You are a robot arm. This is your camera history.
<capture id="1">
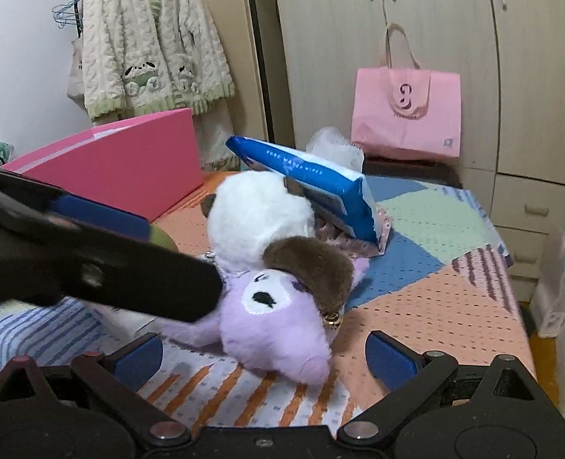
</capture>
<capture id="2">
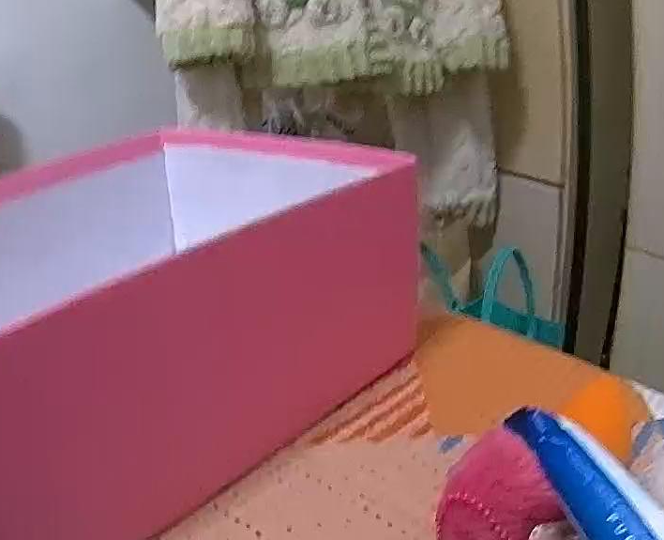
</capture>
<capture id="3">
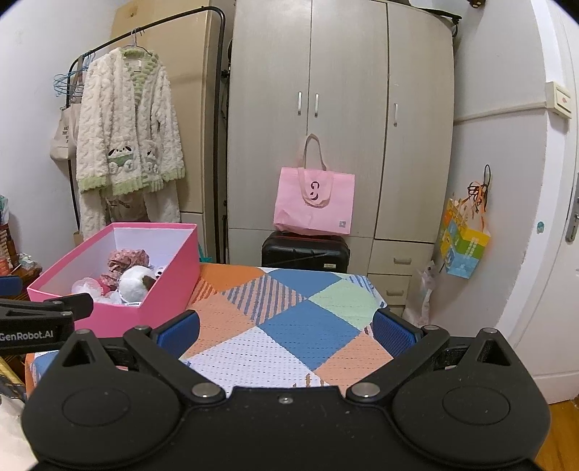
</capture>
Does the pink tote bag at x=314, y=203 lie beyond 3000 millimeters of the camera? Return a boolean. false
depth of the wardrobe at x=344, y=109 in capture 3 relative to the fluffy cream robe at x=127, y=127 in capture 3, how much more about 162 millimeters
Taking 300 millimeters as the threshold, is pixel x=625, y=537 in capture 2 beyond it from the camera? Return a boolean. false
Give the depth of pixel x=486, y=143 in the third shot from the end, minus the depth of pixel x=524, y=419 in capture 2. 687 millimeters
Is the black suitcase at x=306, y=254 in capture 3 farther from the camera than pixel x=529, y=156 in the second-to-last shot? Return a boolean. false
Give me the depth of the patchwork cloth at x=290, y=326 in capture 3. about 414 millimeters
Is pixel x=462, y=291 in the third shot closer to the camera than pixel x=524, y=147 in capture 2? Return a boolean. true
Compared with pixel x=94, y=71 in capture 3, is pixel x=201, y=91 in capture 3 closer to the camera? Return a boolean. false
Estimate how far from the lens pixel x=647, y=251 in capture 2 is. about 988 millimeters
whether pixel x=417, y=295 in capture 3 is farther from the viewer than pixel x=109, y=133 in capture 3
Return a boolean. true
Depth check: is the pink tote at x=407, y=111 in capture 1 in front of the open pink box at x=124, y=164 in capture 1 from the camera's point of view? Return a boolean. false
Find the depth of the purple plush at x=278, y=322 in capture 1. about 136 millimeters
